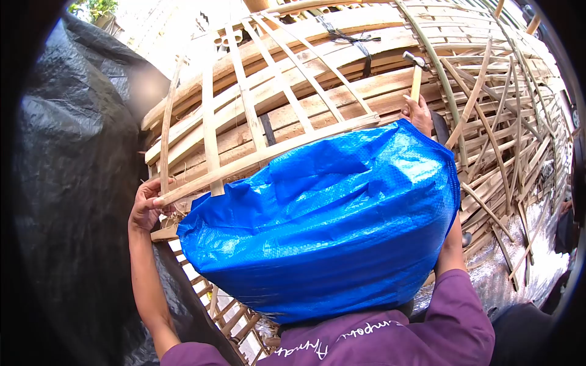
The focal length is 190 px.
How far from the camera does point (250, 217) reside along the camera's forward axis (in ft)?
1.119

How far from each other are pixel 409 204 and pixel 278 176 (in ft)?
0.699

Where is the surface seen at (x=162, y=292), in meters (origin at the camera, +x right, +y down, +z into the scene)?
(-0.283, 0.233, 0.255)

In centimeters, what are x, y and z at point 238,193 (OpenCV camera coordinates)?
(-11.3, 2.6, 33.3)

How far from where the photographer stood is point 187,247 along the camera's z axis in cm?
32.6

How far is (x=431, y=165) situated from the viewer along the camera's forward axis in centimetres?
20.5

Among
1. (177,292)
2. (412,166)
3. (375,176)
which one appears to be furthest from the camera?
(177,292)

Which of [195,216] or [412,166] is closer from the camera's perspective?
[412,166]

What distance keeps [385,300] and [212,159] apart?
0.428 m

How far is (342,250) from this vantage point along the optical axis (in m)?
0.228

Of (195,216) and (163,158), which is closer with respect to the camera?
(163,158)

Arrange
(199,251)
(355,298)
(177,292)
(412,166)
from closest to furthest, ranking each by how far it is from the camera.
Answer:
(412,166) < (355,298) < (199,251) < (177,292)

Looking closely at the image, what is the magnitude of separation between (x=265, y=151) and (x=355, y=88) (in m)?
0.271

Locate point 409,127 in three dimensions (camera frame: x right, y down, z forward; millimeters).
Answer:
(171, -81, 249)

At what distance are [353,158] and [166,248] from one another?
0.845 m

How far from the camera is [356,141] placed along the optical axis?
0.275m

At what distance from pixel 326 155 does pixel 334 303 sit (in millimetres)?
277

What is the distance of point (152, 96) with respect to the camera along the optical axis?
0.536m

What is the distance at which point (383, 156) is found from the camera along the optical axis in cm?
24.1

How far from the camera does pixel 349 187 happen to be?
272 millimetres

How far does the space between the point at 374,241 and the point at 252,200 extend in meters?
0.218

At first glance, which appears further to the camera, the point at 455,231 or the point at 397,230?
the point at 455,231

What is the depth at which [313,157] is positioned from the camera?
305 millimetres
